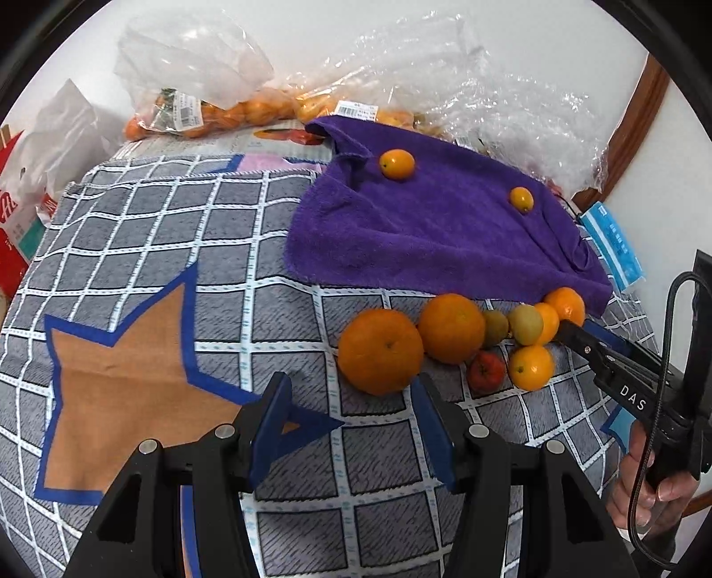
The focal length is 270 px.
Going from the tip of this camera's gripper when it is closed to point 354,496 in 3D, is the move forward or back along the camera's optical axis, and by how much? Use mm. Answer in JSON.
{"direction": "back", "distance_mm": 31}

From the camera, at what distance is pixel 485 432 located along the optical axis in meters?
0.071

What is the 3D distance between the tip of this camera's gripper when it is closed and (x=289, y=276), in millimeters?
67

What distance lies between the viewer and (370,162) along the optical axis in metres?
0.250

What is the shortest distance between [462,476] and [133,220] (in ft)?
0.837

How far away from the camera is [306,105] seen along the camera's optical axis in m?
0.286

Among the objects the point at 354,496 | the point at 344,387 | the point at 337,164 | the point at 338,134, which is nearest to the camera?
the point at 354,496

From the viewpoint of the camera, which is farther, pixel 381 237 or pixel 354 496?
pixel 381 237

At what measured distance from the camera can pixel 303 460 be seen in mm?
105

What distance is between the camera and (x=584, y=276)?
0.242m

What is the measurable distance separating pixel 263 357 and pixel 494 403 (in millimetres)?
135

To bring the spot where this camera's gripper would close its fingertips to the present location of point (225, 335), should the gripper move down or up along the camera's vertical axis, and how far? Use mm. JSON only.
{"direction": "up", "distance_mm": 21}

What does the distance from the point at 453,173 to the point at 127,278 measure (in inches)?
13.55

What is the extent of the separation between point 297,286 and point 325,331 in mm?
31

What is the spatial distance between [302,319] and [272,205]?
0.100 meters

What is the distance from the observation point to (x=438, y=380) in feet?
0.476

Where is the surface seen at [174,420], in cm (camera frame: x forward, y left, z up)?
(10.0, 8.2, -5.2)

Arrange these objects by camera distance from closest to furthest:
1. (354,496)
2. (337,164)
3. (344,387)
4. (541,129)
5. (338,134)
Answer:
(354,496)
(344,387)
(337,164)
(338,134)
(541,129)

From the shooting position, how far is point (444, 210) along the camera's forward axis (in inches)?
9.24

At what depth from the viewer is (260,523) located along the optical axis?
0.276 feet

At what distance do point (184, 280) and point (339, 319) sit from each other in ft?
0.317

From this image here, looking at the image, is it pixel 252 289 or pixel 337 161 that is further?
pixel 337 161

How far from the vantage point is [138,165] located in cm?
19.0

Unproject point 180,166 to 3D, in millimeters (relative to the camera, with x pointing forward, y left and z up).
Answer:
(199, 164, 137)

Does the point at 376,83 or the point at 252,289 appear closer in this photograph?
the point at 252,289

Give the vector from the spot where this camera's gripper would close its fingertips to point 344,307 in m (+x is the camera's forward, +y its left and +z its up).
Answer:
(0.027, 0.004, 0.036)

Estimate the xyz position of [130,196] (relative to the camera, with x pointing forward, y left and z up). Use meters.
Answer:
(0.167, 0.194, 0.098)
